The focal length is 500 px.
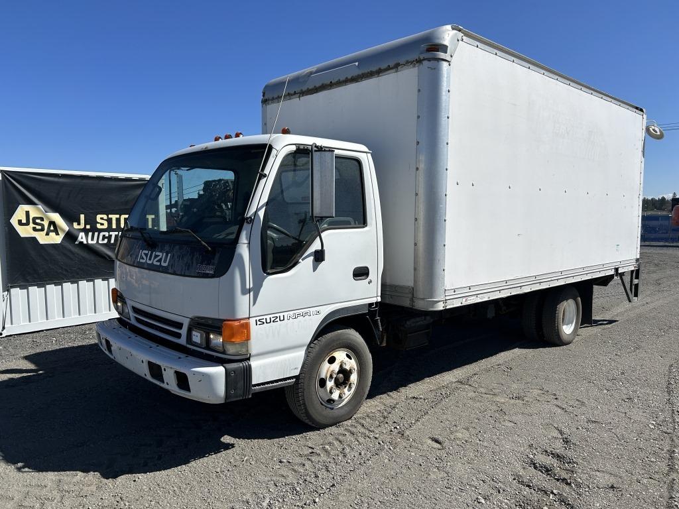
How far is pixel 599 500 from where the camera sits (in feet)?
11.0

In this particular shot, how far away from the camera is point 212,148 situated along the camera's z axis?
4.39 meters

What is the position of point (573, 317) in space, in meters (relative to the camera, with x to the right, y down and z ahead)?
(3.53, 0.96, 7.53)

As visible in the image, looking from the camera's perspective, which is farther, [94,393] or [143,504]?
[94,393]

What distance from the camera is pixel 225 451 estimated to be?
13.1 feet

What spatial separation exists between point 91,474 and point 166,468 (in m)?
0.51

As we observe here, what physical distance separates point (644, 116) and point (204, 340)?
26.9 ft

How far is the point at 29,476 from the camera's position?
3582 mm

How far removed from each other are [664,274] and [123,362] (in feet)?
57.3

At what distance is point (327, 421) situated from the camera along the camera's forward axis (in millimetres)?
4320

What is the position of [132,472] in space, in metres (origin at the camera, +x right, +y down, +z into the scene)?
(-1.52, 1.60, 3.66)

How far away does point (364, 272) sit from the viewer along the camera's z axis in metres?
4.44

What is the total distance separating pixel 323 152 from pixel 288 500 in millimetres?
2469

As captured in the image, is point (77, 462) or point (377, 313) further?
point (377, 313)

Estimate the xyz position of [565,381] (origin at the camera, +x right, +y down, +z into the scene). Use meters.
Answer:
(2.60, 1.46, 5.72)

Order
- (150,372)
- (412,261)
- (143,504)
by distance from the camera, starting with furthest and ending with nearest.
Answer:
(412,261)
(150,372)
(143,504)

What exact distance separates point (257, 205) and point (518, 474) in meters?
2.77

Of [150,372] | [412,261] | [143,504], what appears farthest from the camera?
[412,261]

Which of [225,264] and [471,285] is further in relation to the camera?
[471,285]

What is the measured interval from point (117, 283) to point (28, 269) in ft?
12.7

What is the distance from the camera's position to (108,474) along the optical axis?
11.9 feet

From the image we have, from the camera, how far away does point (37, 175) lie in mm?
7688

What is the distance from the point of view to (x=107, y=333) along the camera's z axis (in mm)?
4445
